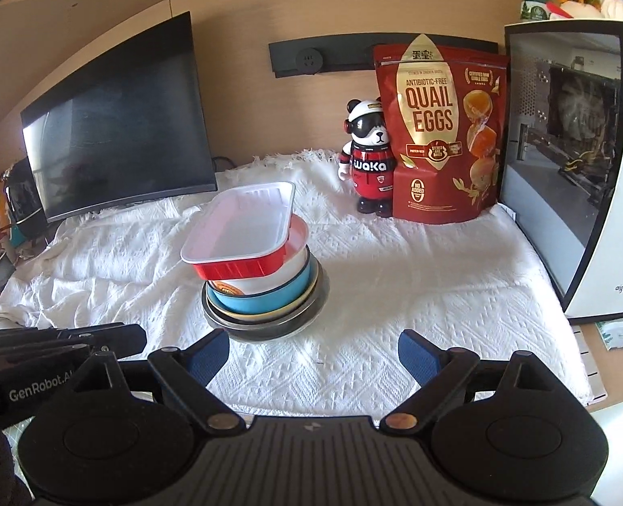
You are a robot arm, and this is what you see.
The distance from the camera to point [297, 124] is 65.6 cm.
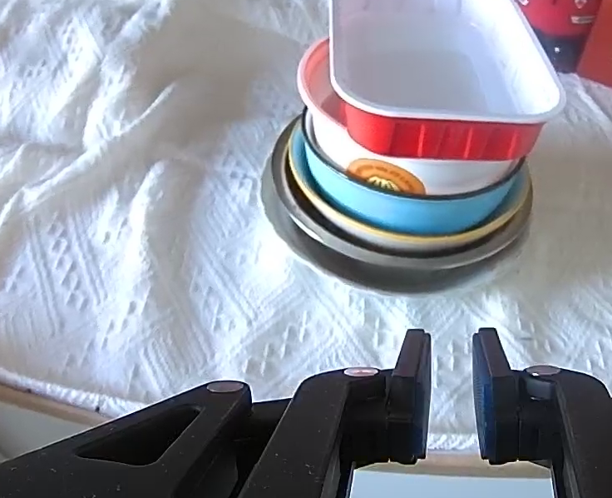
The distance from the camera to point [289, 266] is 41.7 cm.
